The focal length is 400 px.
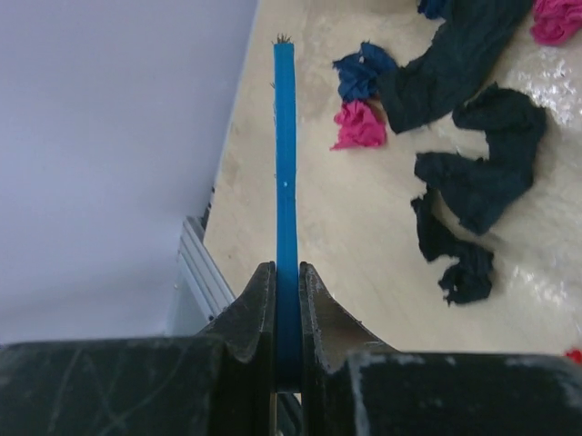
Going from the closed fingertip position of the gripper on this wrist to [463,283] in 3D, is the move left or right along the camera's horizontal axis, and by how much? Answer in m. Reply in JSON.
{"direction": "right", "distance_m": 0.113}

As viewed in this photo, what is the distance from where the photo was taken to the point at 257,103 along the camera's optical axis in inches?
19.33

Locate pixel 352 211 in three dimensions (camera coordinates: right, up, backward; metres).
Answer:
(0.056, 0.006, -0.363)

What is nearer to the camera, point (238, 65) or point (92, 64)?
point (92, 64)

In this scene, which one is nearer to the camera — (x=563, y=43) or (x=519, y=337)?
(x=563, y=43)

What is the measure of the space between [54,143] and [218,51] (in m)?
0.25

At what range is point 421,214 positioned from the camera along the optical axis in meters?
0.28

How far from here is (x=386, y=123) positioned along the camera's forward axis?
326 mm

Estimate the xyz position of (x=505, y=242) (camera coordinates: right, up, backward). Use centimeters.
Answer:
(13.7, -1.6, -25.0)

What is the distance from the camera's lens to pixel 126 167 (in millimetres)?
574

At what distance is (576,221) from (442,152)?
0.292ft

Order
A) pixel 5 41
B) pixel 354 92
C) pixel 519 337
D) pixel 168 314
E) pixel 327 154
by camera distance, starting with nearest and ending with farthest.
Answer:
1. pixel 519 337
2. pixel 354 92
3. pixel 327 154
4. pixel 5 41
5. pixel 168 314

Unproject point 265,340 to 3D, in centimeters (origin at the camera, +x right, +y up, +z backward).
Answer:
(-0.5, -2.4, -7.8)

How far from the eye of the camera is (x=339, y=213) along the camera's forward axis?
1.237 ft

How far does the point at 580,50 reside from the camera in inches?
8.41

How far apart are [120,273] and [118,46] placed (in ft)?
1.21

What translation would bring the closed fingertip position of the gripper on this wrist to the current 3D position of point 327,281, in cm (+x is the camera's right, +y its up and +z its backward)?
(3.8, -3.5, -24.6)

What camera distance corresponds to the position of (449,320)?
0.932 feet

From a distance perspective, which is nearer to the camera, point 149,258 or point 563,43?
point 563,43

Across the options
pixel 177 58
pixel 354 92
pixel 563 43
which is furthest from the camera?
pixel 177 58

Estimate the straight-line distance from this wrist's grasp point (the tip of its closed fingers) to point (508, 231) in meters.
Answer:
0.17

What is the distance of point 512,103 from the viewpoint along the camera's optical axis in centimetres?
23.5

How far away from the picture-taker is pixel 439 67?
27.5 cm

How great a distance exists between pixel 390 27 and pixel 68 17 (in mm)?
360

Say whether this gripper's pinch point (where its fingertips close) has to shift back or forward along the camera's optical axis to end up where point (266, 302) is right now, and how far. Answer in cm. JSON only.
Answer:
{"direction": "back", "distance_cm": 4.5}

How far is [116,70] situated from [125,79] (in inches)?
0.56

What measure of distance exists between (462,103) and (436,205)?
7.3cm
